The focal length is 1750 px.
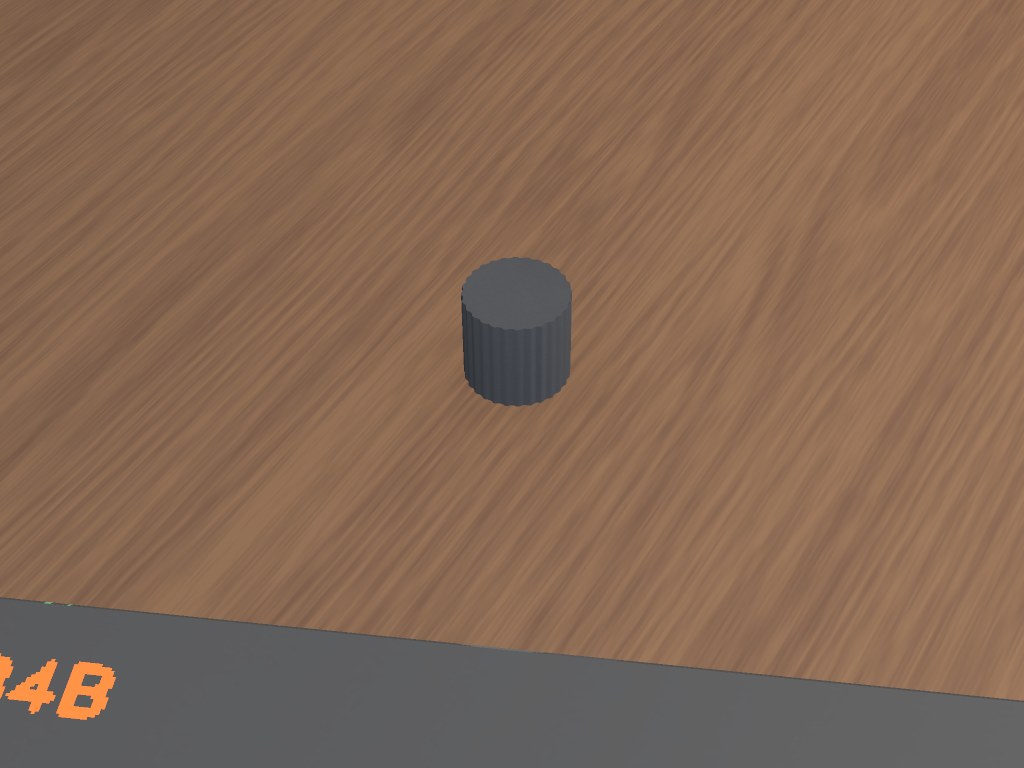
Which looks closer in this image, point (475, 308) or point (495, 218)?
point (475, 308)

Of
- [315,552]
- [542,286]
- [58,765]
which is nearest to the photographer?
[58,765]

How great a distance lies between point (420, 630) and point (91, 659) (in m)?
0.208

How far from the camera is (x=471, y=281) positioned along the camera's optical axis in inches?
16.56

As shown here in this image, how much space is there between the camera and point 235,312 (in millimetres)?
451

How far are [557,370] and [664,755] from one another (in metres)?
0.263

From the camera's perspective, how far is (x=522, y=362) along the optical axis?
1.365 ft

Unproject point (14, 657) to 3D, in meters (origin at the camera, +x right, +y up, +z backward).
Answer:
(-0.049, -0.027, -0.173)

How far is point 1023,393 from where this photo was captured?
0.428 metres

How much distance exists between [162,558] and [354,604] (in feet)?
0.150

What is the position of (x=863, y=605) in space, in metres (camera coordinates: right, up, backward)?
(0.076, -0.048, -0.381)

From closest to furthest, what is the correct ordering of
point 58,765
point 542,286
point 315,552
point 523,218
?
point 58,765 → point 315,552 → point 542,286 → point 523,218

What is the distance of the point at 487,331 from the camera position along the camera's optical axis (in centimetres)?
41.2

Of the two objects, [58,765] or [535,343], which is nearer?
[58,765]

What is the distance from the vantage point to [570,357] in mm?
432

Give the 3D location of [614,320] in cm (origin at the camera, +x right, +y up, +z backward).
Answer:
(2.6, 1.6, -44.8)

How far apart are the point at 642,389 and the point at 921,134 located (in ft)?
0.440

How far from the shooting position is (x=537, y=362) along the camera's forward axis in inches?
16.43

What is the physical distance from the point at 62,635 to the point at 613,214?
1.051 ft

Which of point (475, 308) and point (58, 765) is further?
point (475, 308)

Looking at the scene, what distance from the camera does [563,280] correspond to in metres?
0.421

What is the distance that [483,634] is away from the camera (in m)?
0.377

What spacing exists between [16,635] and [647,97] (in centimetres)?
37.1
